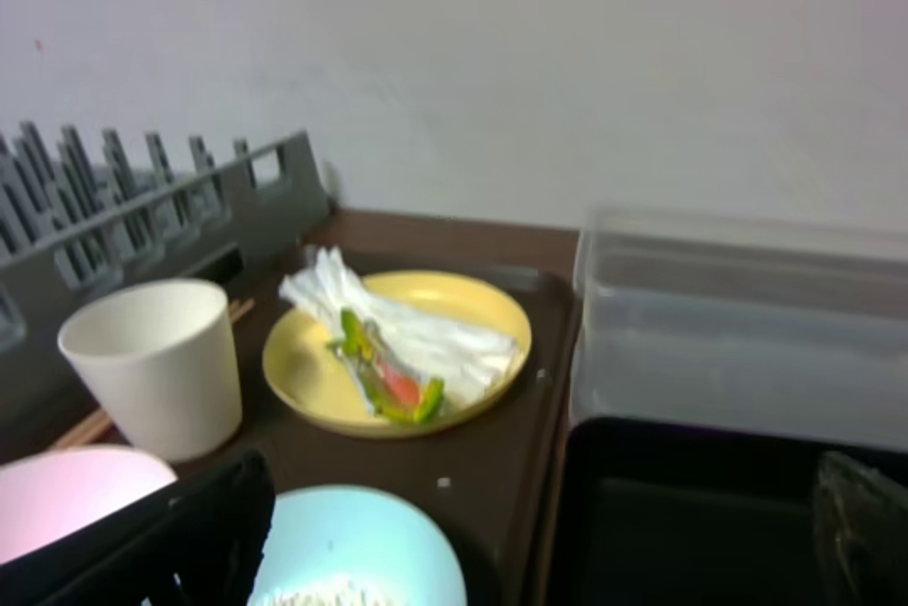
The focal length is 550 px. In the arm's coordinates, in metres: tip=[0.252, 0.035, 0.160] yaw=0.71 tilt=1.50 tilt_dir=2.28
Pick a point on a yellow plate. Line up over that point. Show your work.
Yellow plate: pixel (308, 377)
Going straight down, the gripper lands: below the image
Offset right in the image ~ -0.157 m
Offset up in the image ~ 0.236 m
Image right, in the arm's axes = (cos(yaw), sin(yaw)) = (cos(0.71), sin(0.71)) = (0.758, 0.652)
Image up, in the arm's axes = (-sin(yaw), cos(yaw)) = (-0.652, 0.758)
Move = offset right * image right + offset up * image up = -0.157 * (0.758, 0.652) + 0.236 * (-0.652, 0.758) = (-0.273, 0.077) m
New position = tip + move = (0.252, 0.035) + (-0.273, 0.077) = (-0.021, 0.112) m
Distance to move = sqrt((-0.273)**2 + 0.077**2) = 0.284 m
Lined up before the move (within 0.02 m)? 0.284 >= 0.02, so no
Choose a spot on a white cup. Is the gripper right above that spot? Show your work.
White cup: pixel (118, 339)
Going straight down, the gripper lands: below the image
Offset right in the image ~ -0.234 m
Offset up in the image ~ 0.187 m
Image right, in the arm's axes = (cos(yaw), sin(yaw)) = (cos(0.71), sin(0.71)) = (0.758, 0.652)
Image up, in the arm's axes = (-sin(yaw), cos(yaw)) = (-0.652, 0.758)
Move = offset right * image right + offset up * image up = -0.234 * (0.758, 0.652) + 0.187 * (-0.652, 0.758) = (-0.299, -0.011) m
New position = tip + move = (0.252, 0.035) + (-0.299, -0.011) = (-0.047, 0.024) m
Distance to move = sqrt((-0.299)**2 + (-0.011)**2) = 0.299 m
Lined up (within 0.02 m)? 0.299 >= 0.02, so no
